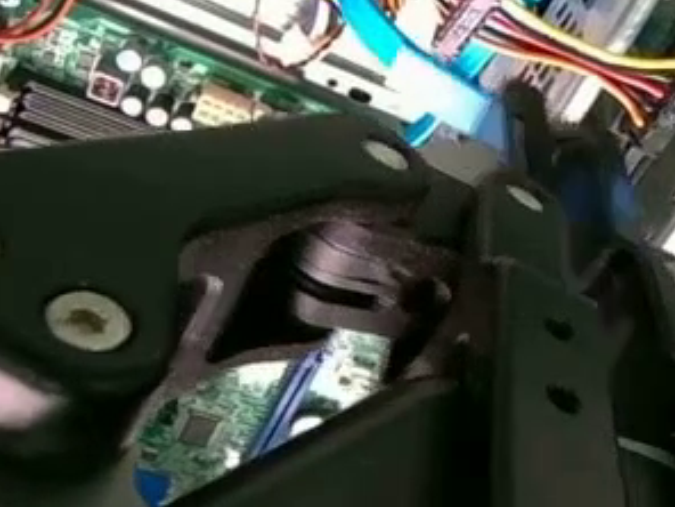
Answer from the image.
Euclidean point column 502, row 366–point column 552, row 74 (millimeters): 149
point column 493, row 19 range from camera (millimeters): 175
true distance point column 297, row 135 to point column 197, row 327 (millimeters): 26
farthest of point column 197, row 327 and point column 673, row 213: point column 673, row 213
